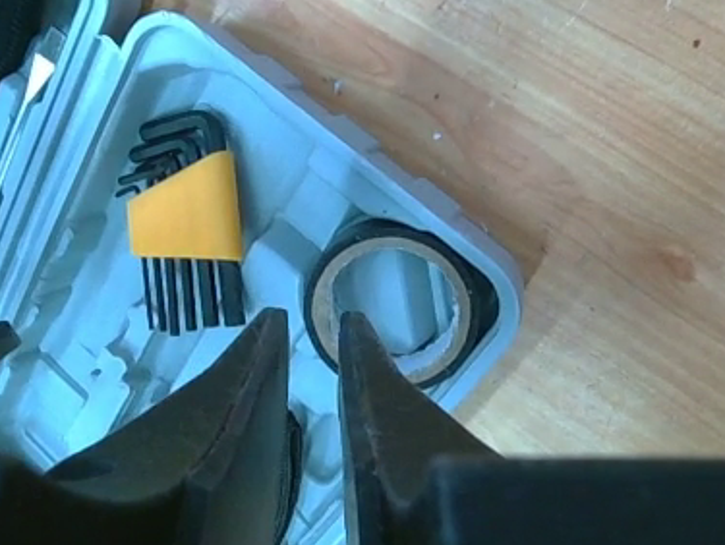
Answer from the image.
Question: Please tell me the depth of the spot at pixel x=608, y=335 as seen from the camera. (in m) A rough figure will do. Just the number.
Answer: 0.18

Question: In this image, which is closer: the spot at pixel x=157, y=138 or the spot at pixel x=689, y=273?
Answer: spot at pixel x=689, y=273

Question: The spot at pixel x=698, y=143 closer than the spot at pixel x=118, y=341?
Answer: Yes.

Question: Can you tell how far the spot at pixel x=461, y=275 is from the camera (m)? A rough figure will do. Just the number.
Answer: 0.18

